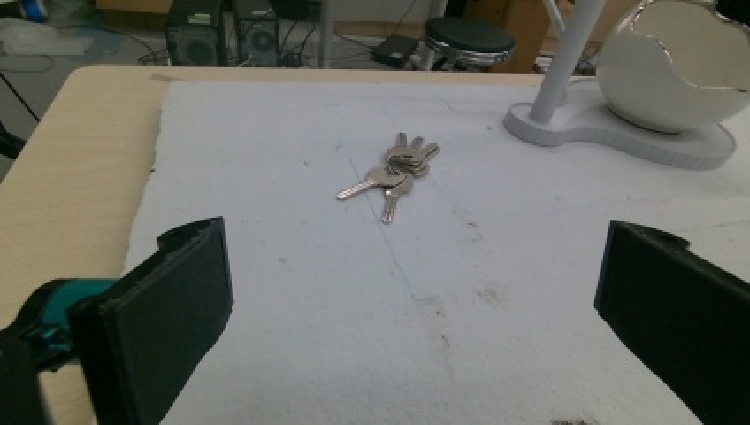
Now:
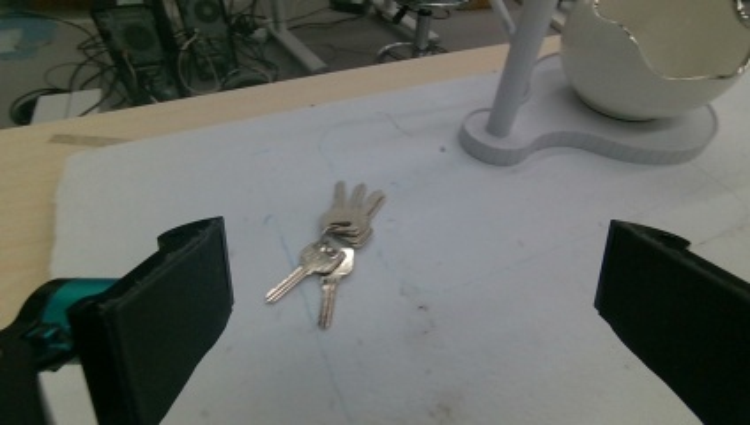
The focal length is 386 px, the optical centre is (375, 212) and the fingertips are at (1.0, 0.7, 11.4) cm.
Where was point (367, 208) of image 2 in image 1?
[425, 152]
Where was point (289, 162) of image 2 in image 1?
[357, 114]
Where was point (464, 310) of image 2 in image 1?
[508, 232]
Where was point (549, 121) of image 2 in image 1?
[584, 120]
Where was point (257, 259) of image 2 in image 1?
[329, 170]
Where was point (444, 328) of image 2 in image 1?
[490, 240]
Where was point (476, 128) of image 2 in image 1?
[520, 114]
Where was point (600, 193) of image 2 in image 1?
[626, 178]
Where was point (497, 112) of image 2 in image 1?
[539, 105]
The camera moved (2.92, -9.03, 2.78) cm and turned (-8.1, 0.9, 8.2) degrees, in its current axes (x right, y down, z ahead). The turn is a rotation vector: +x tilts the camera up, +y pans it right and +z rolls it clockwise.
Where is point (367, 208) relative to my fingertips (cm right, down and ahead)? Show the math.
Match in image 1: (425, 152)
Lens distortion: small
Without the rotation = (425, 152) rotated by (8.1, -0.9, -8.2) degrees = (407, 88)
Shift in y = 88 - 208 = -120 px
Pixels from centre = 88 - 212 = -124 px
Depth = (focal length * move down - pixels from centre * move ahead) / shift = (386 * (-9.03) - (-124) * 2.78) / (-120) = (-3485.58 - (-344.72)) / (-120) = -3140.86 / (-120) = 26.2 cm
Right of the camera = (x - centre x) * depth / focal length = (367 - 375) * 26.2 / 386 = -0.5 cm
Down from the camera = (y - centre y) * depth / focal length = (208 - 212) * 26.2 / 386 = -0.3 cm
Offset = (right, down, depth) - fingertips = (-0.5, -0.3, 26.2) - (1.0, 0.7, 11.4) = (-1.5, -1.0, 14.8) cm
Would the fingertips close on that exact spot? no
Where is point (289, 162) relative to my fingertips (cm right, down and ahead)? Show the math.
Match in image 1: (357, 114)
Lens distortion: small
Without the rotation = (357, 114) rotated by (8.1, -0.9, -8.2) degrees = (331, 58)
Shift in y = 58 - 162 = -104 px
Pixels from centre = 58 - 212 = -154 px
Depth = (focal length * move down - pixels from centre * move ahead) / shift = (386 * (-9.03) - (-154) * 2.78) / (-104) = (-3485.58 - (-428.12)) / (-104) = -3057.46 / (-104) = 29.4 cm
Right of the camera = (x - centre x) * depth / focal length = (289 - 375) * 29.4 / 386 = -6.6 cm
Down from the camera = (y - centre y) * depth / focal length = (162 - 212) * 29.4 / 386 = -3.8 cm
Offset = (right, down, depth) - fingertips = (-6.6, -3.8, 29.4) - (1.0, 0.7, 11.4) = (-7.6, -4.5, 18.0) cm
Would the fingertips close on that exact spot? no
